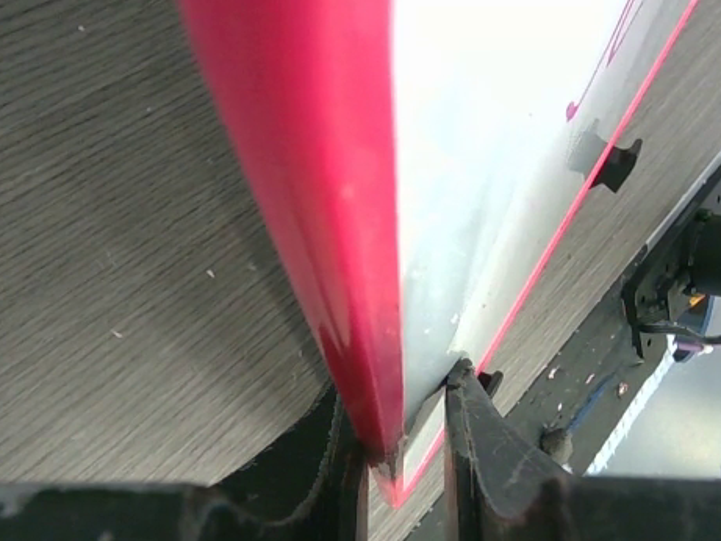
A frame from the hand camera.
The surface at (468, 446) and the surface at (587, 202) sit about two hundred ninety-eight millimetres from each other.
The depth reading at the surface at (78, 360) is one hundred eighty-four millimetres.
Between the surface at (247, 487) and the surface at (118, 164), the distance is one hundred thirty-three millimetres.
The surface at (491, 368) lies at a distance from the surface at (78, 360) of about two hundred three millimetres.
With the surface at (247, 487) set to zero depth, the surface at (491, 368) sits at two hundred forty-one millimetres.
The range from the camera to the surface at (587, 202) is three hundred fifty-seven millimetres.
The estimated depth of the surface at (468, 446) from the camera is ninety-two millimetres.
